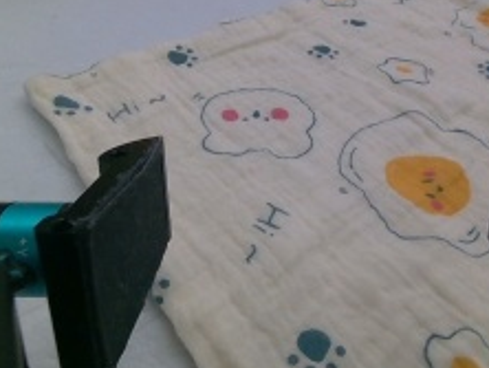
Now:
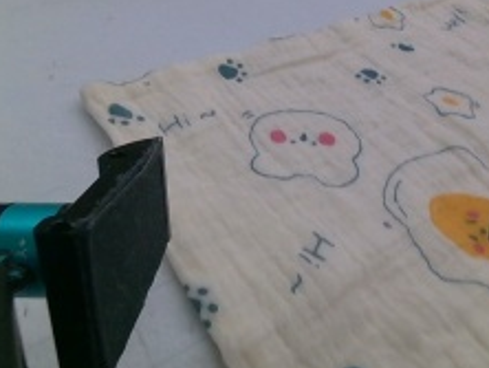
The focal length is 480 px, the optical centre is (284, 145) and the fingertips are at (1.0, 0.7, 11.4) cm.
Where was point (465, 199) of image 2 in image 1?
[421, 160]
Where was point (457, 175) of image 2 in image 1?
[412, 138]
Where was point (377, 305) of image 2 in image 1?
[335, 267]
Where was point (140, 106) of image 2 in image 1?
[87, 96]
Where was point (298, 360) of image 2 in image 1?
[254, 326]
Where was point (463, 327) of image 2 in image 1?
[423, 281]
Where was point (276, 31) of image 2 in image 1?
[226, 16]
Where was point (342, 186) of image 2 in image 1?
[296, 157]
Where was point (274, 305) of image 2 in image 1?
[228, 275]
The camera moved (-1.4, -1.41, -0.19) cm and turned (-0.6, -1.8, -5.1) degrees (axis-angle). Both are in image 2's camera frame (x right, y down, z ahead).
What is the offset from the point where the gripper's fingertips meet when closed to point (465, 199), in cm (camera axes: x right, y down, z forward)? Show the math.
Match in image 1: (421, 160)
Lens distortion: small
Without the rotation = (421, 160) rotated by (0.6, 1.8, 5.1) degrees = (436, 168)
Parallax in y = 168 − 199 = -31 px
Pixels from centre = 168 − 145 = 23 px
Depth = (focal length × move down − pixels from centre × move ahead) / parallax = (480 × (-1.41) − 23 × (-0.19)) / (-31) = (-676.8 − (-4.37)) / (-31) = -672.43 / (-31) = 21.7 cm
Right of the camera = (x − centre x) × depth / focal length = (465 − 284) × 21.7 / 480 = 8.2 cm
Down from the camera = (y − centre y) × depth / focal length = (199 − 145) × 21.7 / 480 = 2.4 cm
Offset = (right, down, depth) − fingertips = (8.2, 2.4, 21.7) − (1.0, 0.7, 11.4) = (7.2, 1.7, 10.3) cm
Between the fingers? no
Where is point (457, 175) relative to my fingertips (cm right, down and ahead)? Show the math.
Match in image 1: (412, 138)
Lens distortion: small
Without the rotation = (412, 138) rotated by (0.6, 1.8, 5.1) degrees = (429, 145)
Parallax in y = 145 − 175 = -30 px
Pixels from centre = 145 − 145 = 0 px
Depth = (focal length × move down − pixels from centre × move ahead) / parallax = (480 × (-1.41) − 0 × (-0.19)) / (-30) = (-676.8 − 0) / (-30) = -676.8 / (-30) = 22.6 cm
Right of the camera = (x − centre x) × depth / focal length = (457 − 284) × 22.6 / 480 = 8.1 cm
Down from the camera = (y − centre y) × depth / focal length = (175 − 145) × 22.6 / 480 = 1.4 cm
Offset = (right, down, depth) − fingertips = (8.1, 1.4, 22.6) − (1.0, 0.7, 11.4) = (7.1, 0.7, 11.2) cm
Between the fingers? no
